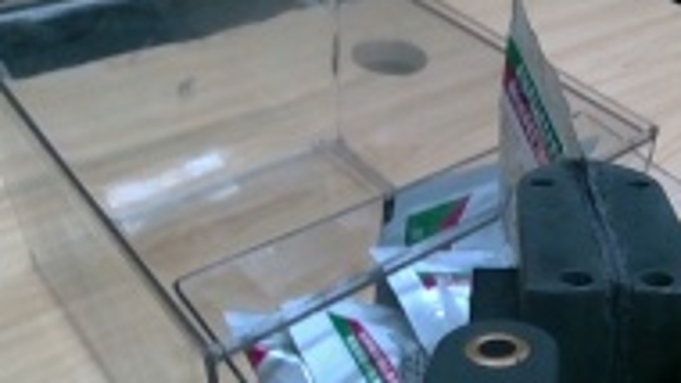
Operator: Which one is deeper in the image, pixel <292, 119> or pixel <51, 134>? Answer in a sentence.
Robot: Ranking pixel <51, 134> and pixel <292, 119> by depth, the farther comes out as pixel <292, 119>.
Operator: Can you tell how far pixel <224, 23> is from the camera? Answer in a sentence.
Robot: The distance between the lens and pixel <224, 23> is 34.5 centimeters.
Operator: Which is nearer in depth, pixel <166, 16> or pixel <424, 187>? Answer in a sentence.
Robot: In the depth comparison of pixel <166, 16> and pixel <424, 187>, the closer one is pixel <424, 187>.
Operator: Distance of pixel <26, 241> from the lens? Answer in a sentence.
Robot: The picture puts pixel <26, 241> at a depth of 34.6 centimeters.
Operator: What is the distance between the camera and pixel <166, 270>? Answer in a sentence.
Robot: Measured from the camera, pixel <166, 270> is 35.2 centimeters away.
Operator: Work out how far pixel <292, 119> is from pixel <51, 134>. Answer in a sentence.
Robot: Measured point to point, pixel <292, 119> and pixel <51, 134> are 10.8 centimeters apart.
